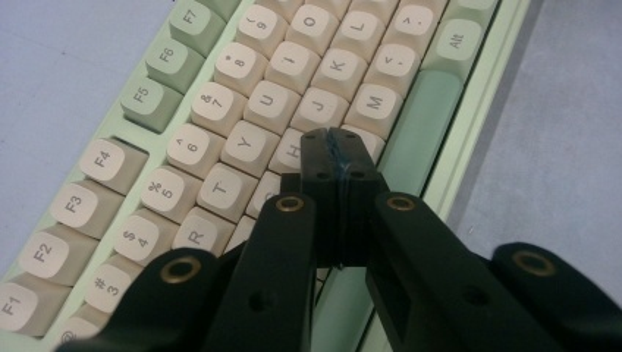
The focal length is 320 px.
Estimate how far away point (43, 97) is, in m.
0.181
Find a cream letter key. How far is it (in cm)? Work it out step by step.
Position in the image: (257, 110)
Opposite edges: (250, 96), (291, 116)
Span in the image = √((291 − 250)² + (116 − 96)²) = 46 px
Real span ≈ 1.7 cm
Distance = focal length × real span / span in the image = 320 × 1.7 / 46 = 11.8 cm
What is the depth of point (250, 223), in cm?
11.2
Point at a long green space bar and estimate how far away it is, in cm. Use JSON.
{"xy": [410, 125], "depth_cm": 11.4}
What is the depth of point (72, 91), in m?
0.179
